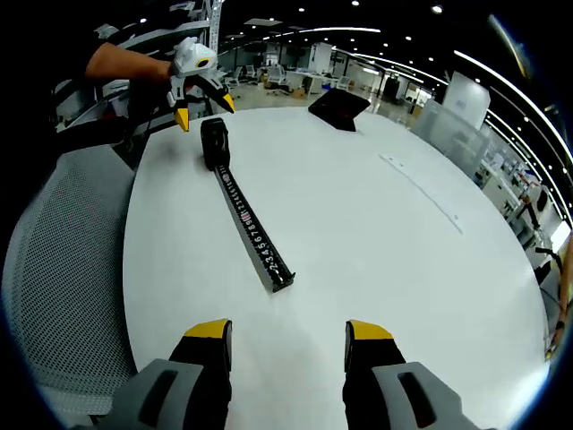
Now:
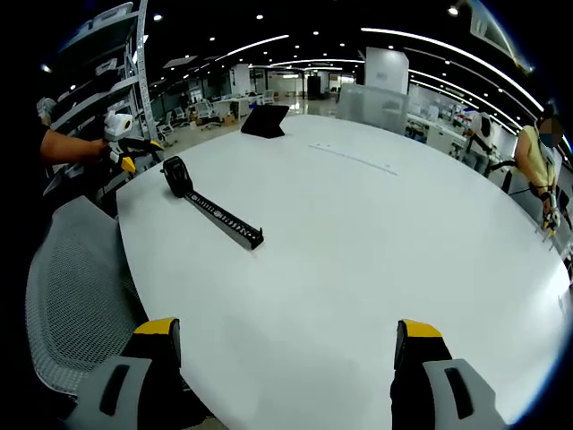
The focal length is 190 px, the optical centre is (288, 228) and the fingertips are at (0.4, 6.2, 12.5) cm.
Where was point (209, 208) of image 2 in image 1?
[237, 202]
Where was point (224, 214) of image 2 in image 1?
[253, 222]
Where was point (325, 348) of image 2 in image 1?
out of view
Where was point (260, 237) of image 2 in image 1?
[288, 281]
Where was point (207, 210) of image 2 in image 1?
[234, 204]
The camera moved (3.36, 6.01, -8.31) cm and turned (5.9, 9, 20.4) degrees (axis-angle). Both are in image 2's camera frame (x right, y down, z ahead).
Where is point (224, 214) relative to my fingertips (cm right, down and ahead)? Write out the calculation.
Match in image 1: (253, 222)
Lens distortion: small
Without the rotation = (253, 222) rotated by (-5.9, -9, -20.4) degrees = (225, 260)
Disparity in y = 260 - 214 = 46 px
Pixels from centre = 260 - 228 = 32 px
Depth = (focal length · move down - pixels from centre · move ahead) / disparity = (190 · 6.01 - 32 · (-8.31)) / 46 = (1141.9 - (-265.92)) / 46 = 1407.82 / 46 = 30.6 cm
Right of the camera ≈ -10.8 cm
Down from the camera ≈ -2.3 cm
From the fingertips = (right, down, depth) - fingertips = (-10.8, -2.3, 30.6) - (0.4, 6.2, 12.5) = (-11.2, -8.5, 18.1) cm
Would closing now pinch that exact spot? no
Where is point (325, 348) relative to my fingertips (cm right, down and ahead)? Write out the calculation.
Match in image 1: out of view, so can't triangulate
Depth by eye ≈ 16.2 cm
Right of the camera ≈ 3.8 cm
Down from the camera ≈ 12.3 cm
From the fingertips = (right, down, depth) - fingertips = (3.8, 12.3, 16.2) - (0.4, 6.2, 12.5) = (3.4, 6.1, 3.7) cm
Would closing now pinch that exact spot? no
